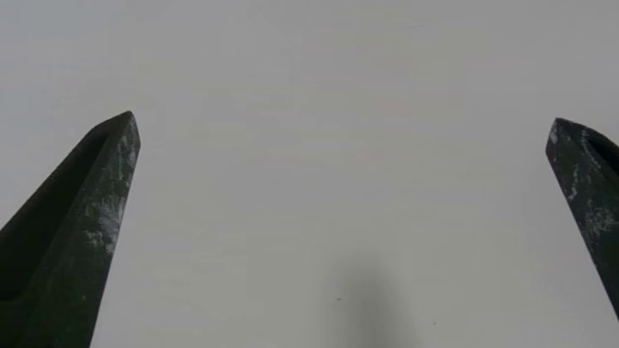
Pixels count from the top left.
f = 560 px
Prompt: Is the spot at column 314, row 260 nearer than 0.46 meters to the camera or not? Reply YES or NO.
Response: YES.

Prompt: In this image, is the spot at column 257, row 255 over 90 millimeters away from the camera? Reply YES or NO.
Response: YES.

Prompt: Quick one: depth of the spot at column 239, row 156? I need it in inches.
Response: I'd say 9.8 inches.

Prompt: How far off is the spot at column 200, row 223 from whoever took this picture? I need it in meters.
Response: It's roughly 0.224 meters from the lens.

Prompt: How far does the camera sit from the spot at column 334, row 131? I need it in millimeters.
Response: 255 millimeters or so.

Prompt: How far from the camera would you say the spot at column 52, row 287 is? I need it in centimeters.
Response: Roughly 7.6 centimeters from the viewpoint.

